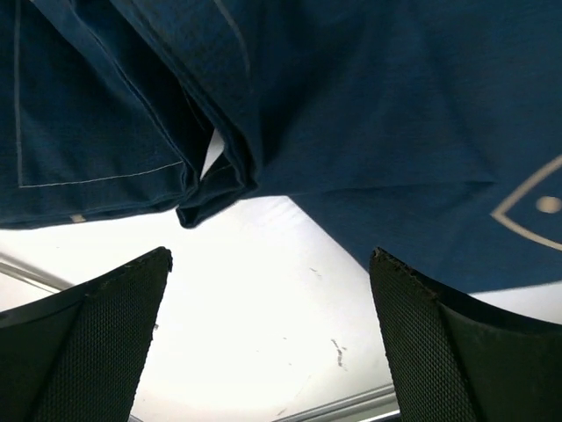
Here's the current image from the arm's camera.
Prompt: How far off is the rumpled navy blue cloth placemat at <351, 105> from whoever took this picture?
A. 19.0cm
B. 30.3cm
Response: A.

Prompt: Does the rumpled navy blue cloth placemat at <351, 105> appear on the right-hand side relative to the gripper?
A. Yes
B. No
Response: A.

